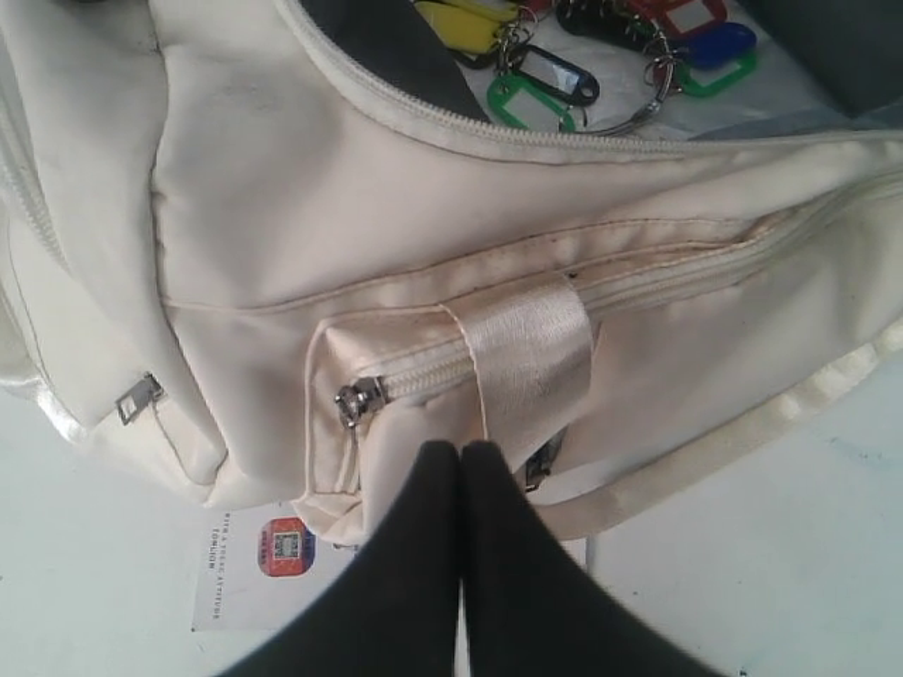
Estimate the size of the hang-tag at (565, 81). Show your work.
True span ≈ 5.8 cm
Opposite edges: (511, 54), (597, 97)
Span in the image = √((597 − 511)² + (97 − 54)²) = 96 px
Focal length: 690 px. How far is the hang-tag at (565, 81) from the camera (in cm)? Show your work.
Depth = focal length × true span ÷ span in the image = 690 × 5.8 ÷ 96 = 41.7 cm
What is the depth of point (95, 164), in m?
0.17
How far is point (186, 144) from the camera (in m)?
0.17
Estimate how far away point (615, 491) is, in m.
0.35
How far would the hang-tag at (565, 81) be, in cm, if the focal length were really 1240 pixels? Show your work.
Depth = focal length × true span ÷ span in the image = 1240 × 5.8 ÷ 96 = 74.9 cm
